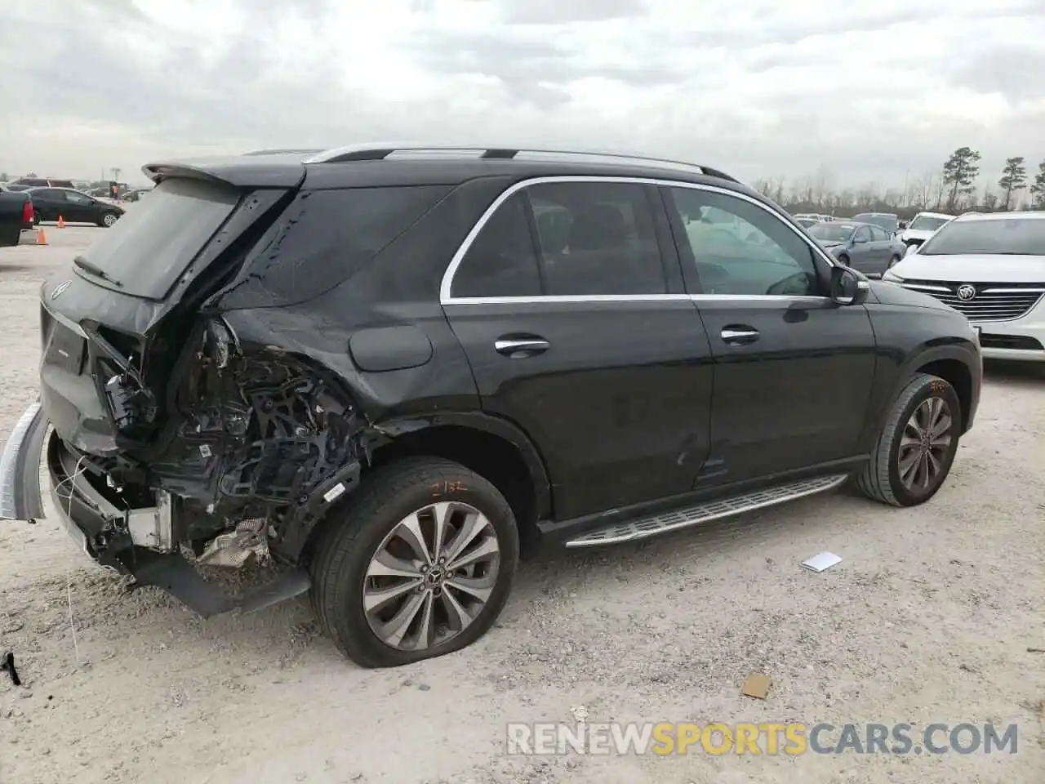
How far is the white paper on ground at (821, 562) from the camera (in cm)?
421.1
